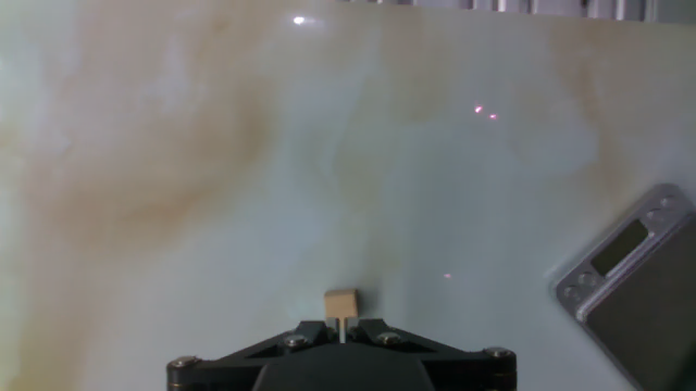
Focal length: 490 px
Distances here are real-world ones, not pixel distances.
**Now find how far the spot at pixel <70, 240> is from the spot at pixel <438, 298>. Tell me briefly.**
Estimated: 23.6 cm.

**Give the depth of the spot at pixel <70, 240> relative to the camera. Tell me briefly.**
Close to 30.9 cm.

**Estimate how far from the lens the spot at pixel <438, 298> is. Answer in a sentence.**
Its depth is about 31.9 cm.

